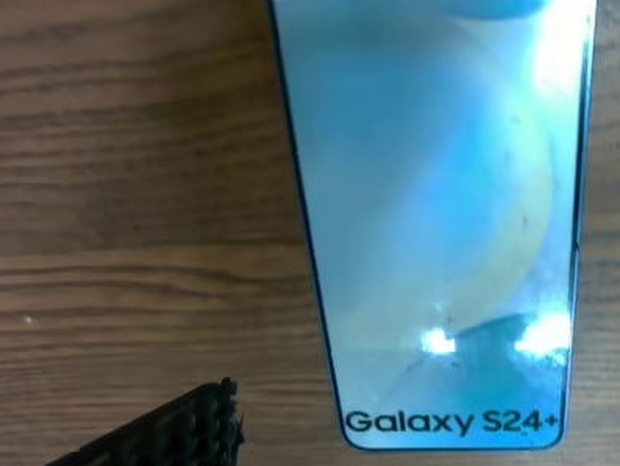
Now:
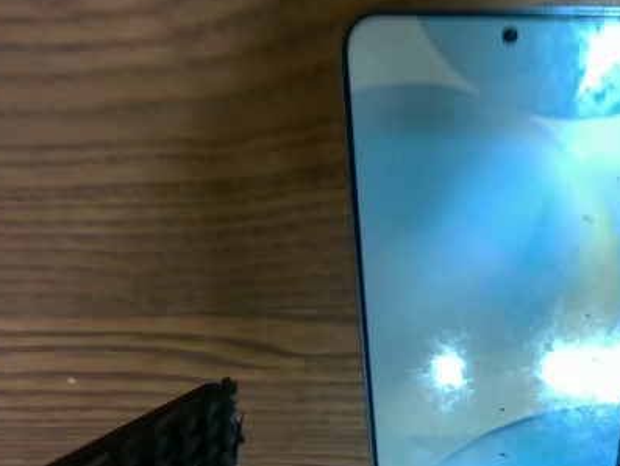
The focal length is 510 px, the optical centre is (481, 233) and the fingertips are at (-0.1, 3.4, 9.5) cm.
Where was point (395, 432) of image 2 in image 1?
[352, 349]
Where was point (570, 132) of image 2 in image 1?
[494, 33]
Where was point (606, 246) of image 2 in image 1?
[536, 148]
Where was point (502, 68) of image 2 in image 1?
out of view
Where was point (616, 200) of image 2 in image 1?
[542, 101]
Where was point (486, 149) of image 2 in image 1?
[417, 57]
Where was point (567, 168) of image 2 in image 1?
[494, 70]
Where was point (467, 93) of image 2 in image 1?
out of view
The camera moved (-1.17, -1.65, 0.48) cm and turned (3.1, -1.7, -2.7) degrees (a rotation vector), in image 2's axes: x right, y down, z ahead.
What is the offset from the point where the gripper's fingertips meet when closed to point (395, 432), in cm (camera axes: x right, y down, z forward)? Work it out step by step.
Match in image 1: (352, 349)
Lens distortion: small
Without the rotation = (352, 349) rotated by (-3.1, 1.7, 2.7) degrees = (360, 372)
Shift in y = 372 − 432 = -60 px
Pixels from centre = 372 − 233 = 139 px
Depth = (focal length × move down − pixels from centre × move ahead) ÷ shift = (510 × (-1.65) − 139 × 0.48) ÷ (-60) = (-841.5 − 66.72) ÷ (-60) = -908.22 ÷ (-60) = 15.1 cm
Right of the camera = (x − centre x) × depth ÷ focal length = (395 − 481) × 15.1 ÷ 510 = -2.5 cm
Down from the camera = (y − centre y) × depth ÷ focal length = (432 − 233) × 15.1 ÷ 510 = 5.9 cm
From the fingertips = (right, down, depth) − fingertips = (-2.5, 5.9, 15.1) − (-0.1, 3.4, 9.5) = (-2.4, 2.5, 5.6) cm
Between the fingers? no
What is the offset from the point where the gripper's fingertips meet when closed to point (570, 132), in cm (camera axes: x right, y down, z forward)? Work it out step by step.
Match in image 1: (494, 33)
Lens distortion: small
Without the rotation = (494, 33) rotated by (-3.1, 1.7, 2.7) degrees = (517, 65)
Shift in y = 65 − 132 = -67 px
Pixels from centre = 65 − 233 = -168 px
Depth = (focal length × move down − pixels from centre × move ahead) ÷ shift = (510 × (-1.65) − (-168) × 0.48) ÷ (-67) = (-841.5 − (-80.64)) ÷ (-67) = -760.86 ÷ (-67) = 11.4 cm
Right of the camera = (x − centre x) × depth ÷ focal length = (570 − 481) × 11.4 ÷ 510 = 2.0 cm
Down from the camera = (y − centre y) × depth ÷ focal length = (132 − 233) × 11.4 ÷ 510 = -2.3 cm
From the fingertips = (right, down, depth) − fingertips = (2.0, -2.3, 11.4) − (-0.1, 3.4, 9.5) = (2.1, -5.7, 1.9) cm
Between the fingers? no
